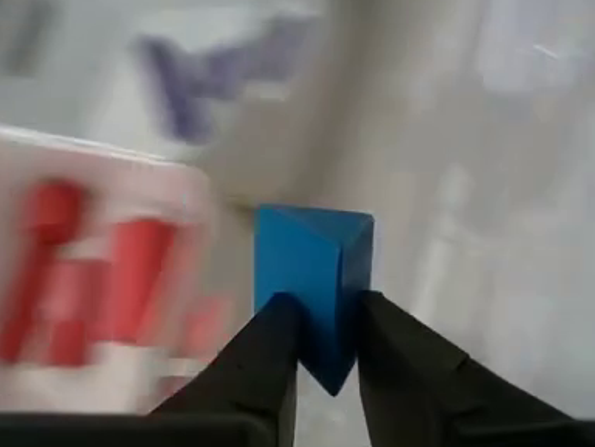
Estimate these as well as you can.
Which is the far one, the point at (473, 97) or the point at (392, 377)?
The point at (473, 97)
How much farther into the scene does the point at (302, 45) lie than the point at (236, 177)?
Approx. 0.055 metres
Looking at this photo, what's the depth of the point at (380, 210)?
Approx. 0.232 metres
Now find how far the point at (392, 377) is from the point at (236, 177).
Approx. 0.156 metres
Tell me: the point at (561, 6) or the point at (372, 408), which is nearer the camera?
The point at (372, 408)
